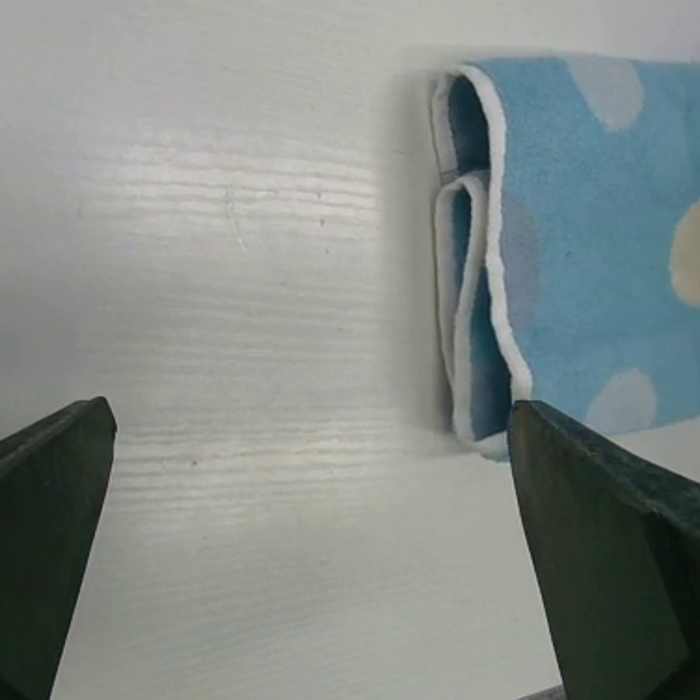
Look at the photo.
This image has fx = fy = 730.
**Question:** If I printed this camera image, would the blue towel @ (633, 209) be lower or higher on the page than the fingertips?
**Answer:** higher

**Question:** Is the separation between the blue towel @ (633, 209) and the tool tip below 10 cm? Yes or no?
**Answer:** no

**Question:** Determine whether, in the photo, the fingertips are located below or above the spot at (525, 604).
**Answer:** above

